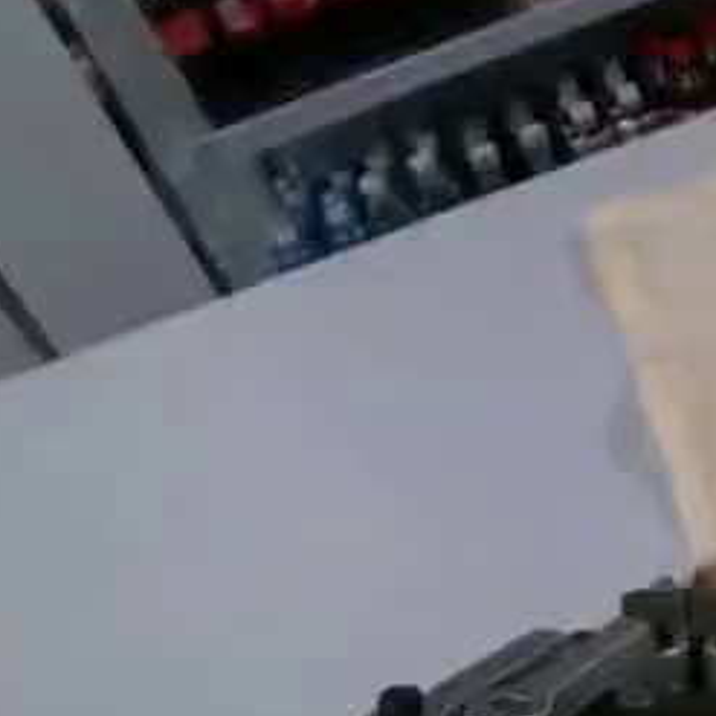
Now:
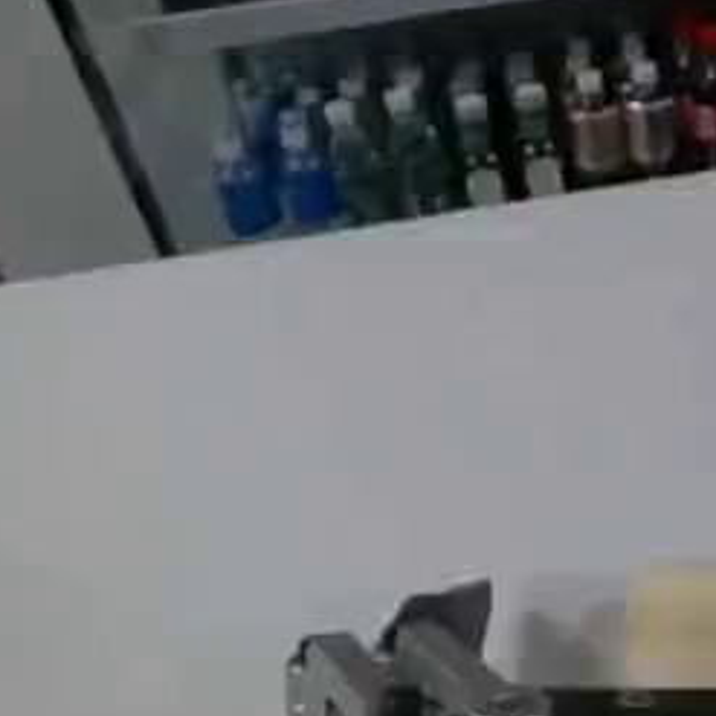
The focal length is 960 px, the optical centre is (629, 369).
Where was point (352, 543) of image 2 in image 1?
[482, 380]
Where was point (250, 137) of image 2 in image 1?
[301, 223]
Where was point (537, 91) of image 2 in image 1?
[538, 129]
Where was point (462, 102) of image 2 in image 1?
[475, 153]
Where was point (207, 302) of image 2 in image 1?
[337, 286]
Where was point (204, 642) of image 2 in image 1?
[403, 447]
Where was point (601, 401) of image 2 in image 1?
[629, 271]
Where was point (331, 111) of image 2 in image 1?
[365, 183]
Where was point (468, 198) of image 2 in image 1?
hidden
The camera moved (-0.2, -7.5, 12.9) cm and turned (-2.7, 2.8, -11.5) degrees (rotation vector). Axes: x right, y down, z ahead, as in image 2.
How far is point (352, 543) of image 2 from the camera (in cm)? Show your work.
In image 1: (482, 380)
Lens distortion: small
Without the rotation = (482, 380) rotated by (2.7, -2.8, 11.5) degrees = (439, 300)
Parallax in y = 300 − 543 = -243 px
Pixels from centre = 300 − 369 = -69 px
Depth = (focal length × move down − pixels from centre × move ahead) ÷ parallax = (960 × (-7.5) − (-69) × 12.9) ÷ (-243) = (-7200 − (-890.1)) ÷ (-243) = -6309.9 ÷ (-243) = 26.0 cm
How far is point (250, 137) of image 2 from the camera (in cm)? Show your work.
In image 1: (301, 223)
Lens distortion: small
Without the rotation = (301, 223) rotated by (2.7, -2.8, 11.5) degrees = (286, 104)
Parallax in x = 286 − 250 = 36 px
Pixels from centre = 286 − 629 = -343 px
Depth = (focal length × move right − pixels from centre × move ahead) ÷ parallax = (960 × (-0.2) − (-343) × 12.9) ÷ 36 = (-192 − (-4424.7)) ÷ 36 = 4232.7 ÷ 36 = 117.6 cm
